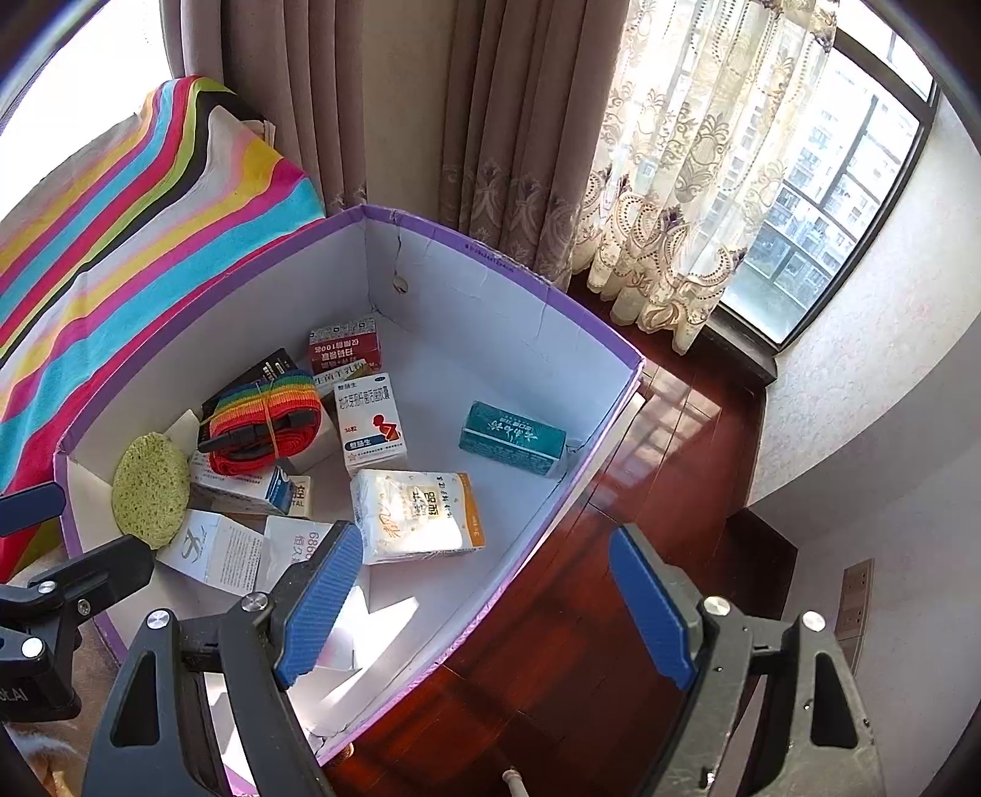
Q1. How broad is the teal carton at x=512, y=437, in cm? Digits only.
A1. 3.6

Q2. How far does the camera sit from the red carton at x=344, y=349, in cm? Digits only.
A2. 28.1

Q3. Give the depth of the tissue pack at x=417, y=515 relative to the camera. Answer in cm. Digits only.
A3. 20.7

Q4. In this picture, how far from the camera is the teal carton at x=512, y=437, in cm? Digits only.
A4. 25.9

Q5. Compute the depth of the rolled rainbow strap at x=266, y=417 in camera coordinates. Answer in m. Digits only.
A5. 0.187

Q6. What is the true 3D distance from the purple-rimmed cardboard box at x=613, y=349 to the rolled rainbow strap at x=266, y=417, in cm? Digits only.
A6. 20.4

